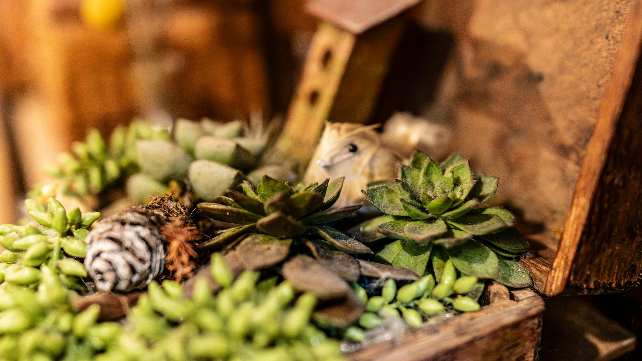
| the piece of bark seen at 108,304 camera range | 16.2 centimeters |
| the pine cone seen at 141,245 camera range | 16.3 centimeters |
| the fuzzy succulent leaf seen at 339,240 camera range | 17.9 centimeters |
| the small bird figurine seen at 352,160 camera range | 21.9 centimeters |
| the green succulent rosette seen at 281,213 camera range | 16.3 centimeters |
